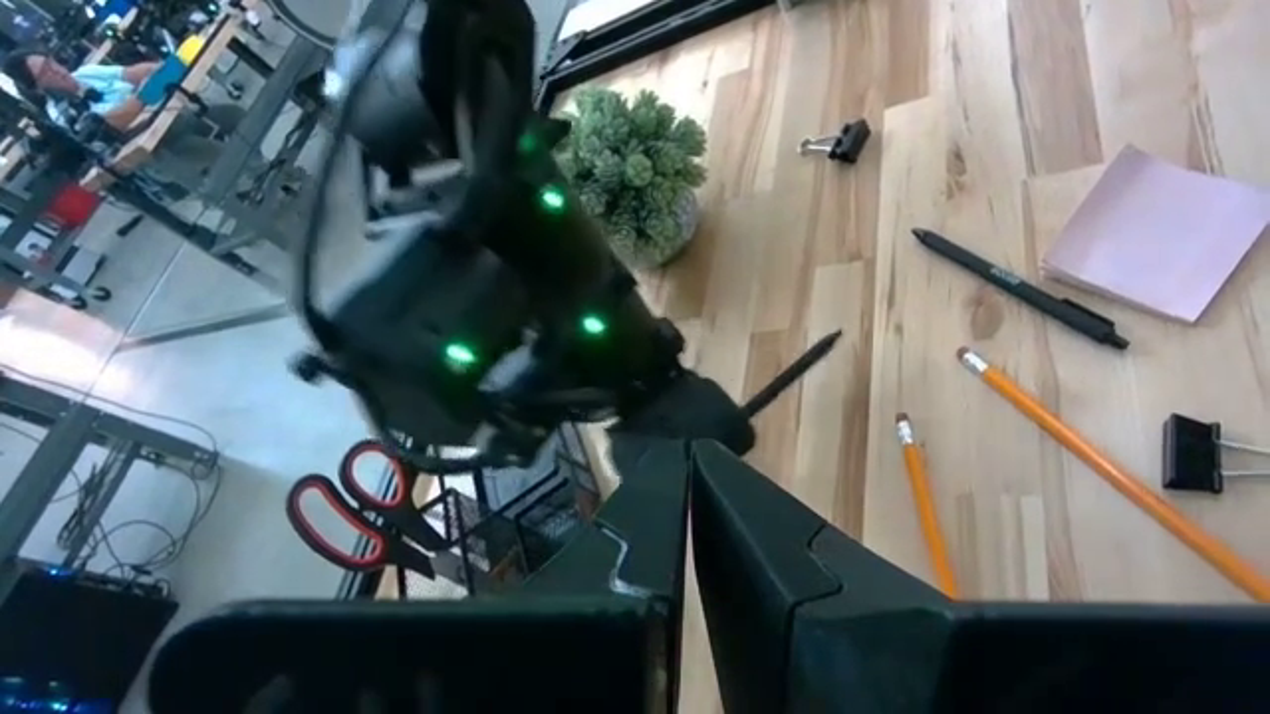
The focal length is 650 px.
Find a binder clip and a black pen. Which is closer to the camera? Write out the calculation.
Binder clip: at (1193, 437), depth ≈ 29.0 cm
Black pen: at (1064, 310), depth ≈ 34.8 cm
Depths: 29.0 < 34.8
Closer to the camera: binder clip
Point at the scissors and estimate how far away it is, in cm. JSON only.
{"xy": [385, 518], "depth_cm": 38.1}
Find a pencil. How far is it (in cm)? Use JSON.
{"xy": [1211, 548], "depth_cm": 27.3}
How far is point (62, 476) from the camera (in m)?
2.32
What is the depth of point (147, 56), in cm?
294.5
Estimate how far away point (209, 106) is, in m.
2.90
